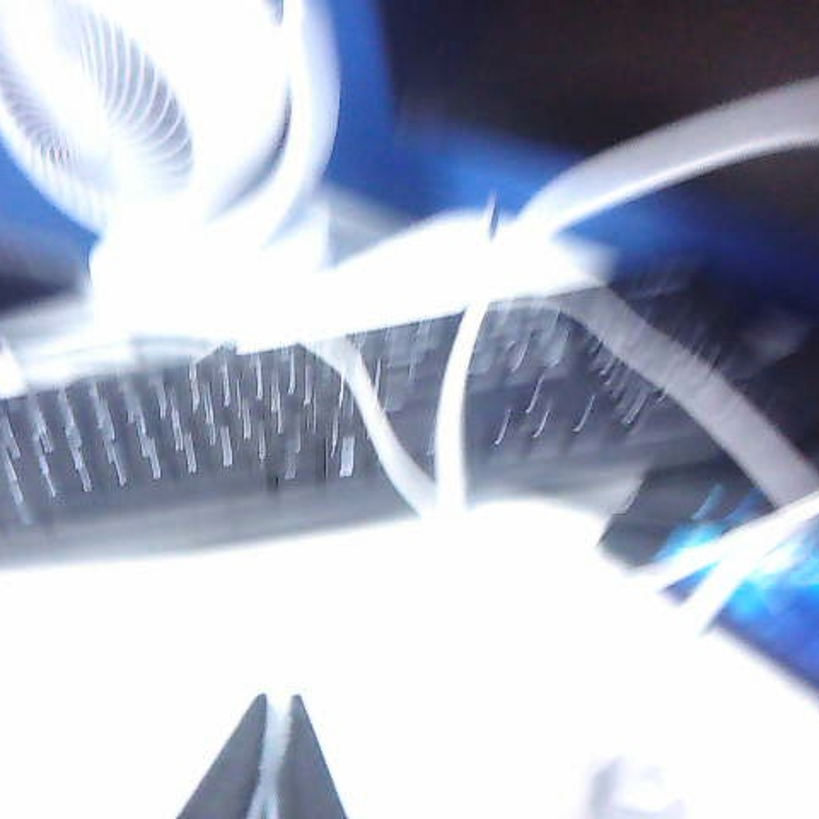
[request] Is the fingertip distance to the black keyboard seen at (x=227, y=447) shorter than 20 centimeters?
a) No
b) Yes
[reply] a)
